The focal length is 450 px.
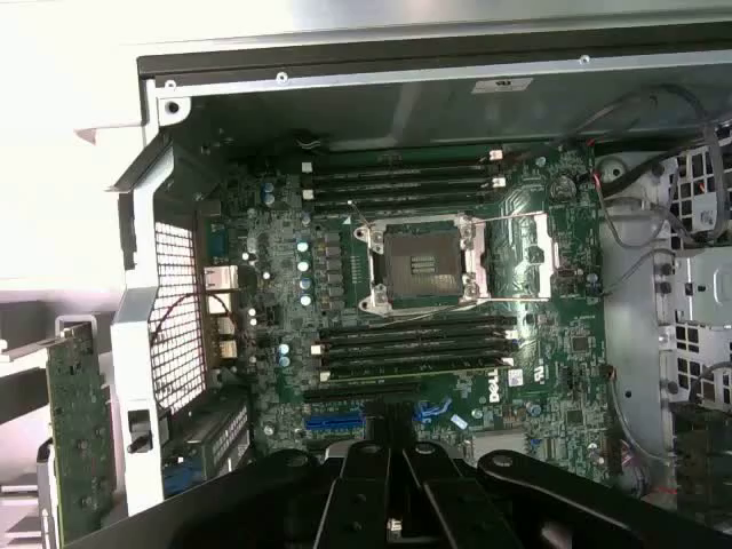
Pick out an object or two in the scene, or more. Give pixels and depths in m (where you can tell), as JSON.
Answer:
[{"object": "motherboard", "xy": [536, 245]}, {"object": "open CPU socket", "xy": [421, 262], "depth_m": 0.350}]

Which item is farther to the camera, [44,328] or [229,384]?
[44,328]

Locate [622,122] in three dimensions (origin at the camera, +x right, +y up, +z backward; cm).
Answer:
(18.0, 11.0, -31.1)

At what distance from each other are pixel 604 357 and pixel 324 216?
249 millimetres

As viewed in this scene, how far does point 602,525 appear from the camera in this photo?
8.1 centimetres

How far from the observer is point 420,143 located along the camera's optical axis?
34.4cm

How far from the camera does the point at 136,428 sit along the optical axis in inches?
7.96

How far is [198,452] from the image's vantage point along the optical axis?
0.24 meters

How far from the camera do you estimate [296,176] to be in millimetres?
347

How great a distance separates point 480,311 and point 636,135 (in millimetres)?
187

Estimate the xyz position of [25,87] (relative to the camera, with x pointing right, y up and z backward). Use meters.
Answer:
(-0.275, 0.157, -0.362)

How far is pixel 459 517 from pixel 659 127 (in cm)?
37.0

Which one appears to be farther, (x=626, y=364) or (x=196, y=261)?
(x=626, y=364)

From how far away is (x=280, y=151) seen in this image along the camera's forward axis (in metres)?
0.34

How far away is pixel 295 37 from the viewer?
0.20 meters

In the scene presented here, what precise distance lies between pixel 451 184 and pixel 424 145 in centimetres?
3.6

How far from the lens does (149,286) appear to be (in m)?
0.21

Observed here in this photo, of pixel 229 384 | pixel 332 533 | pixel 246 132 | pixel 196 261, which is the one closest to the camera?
pixel 332 533
